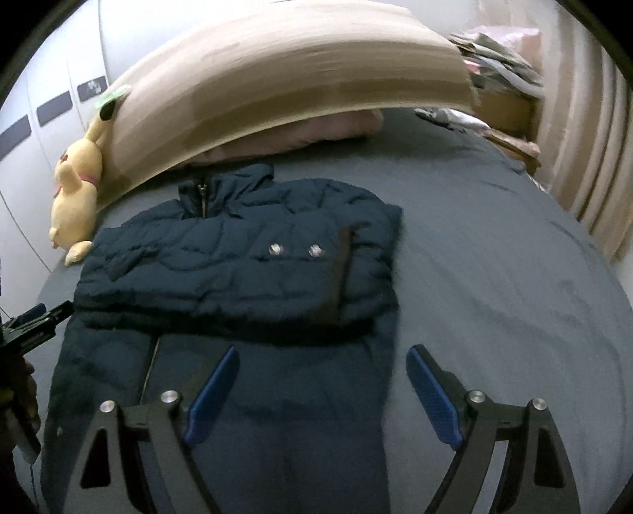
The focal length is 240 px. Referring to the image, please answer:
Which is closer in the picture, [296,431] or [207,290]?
[296,431]

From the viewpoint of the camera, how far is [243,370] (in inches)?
7.39

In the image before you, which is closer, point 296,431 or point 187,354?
point 296,431

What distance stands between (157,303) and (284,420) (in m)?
0.164

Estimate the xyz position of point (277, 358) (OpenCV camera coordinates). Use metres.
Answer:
(-0.037, 0.069, 0.194)

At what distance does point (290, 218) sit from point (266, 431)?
0.757ft

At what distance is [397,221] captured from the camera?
27.4 centimetres

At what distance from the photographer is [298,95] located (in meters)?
0.379

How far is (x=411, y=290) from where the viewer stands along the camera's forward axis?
0.244 meters

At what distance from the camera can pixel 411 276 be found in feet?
0.840

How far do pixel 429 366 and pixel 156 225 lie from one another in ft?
1.258

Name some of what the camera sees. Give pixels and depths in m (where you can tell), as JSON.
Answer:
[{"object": "navy puffer jacket", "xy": [237, 269], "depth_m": 0.227}, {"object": "wooden headboard", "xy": [297, 71], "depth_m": 0.339}, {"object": "curtain", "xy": [585, 157]}, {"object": "grey bed sheet", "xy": [494, 276], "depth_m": 0.243}, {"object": "pink pillow", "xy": [316, 131], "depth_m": 0.486}, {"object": "yellow plush toy", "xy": [75, 197]}]

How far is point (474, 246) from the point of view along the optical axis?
27.9 cm

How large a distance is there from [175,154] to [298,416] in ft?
1.921

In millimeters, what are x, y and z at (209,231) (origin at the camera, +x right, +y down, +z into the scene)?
(-136, -56, 272)

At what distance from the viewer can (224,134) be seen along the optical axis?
0.428m

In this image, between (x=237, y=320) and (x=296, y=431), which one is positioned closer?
(x=296, y=431)

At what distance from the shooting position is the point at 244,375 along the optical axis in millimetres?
185
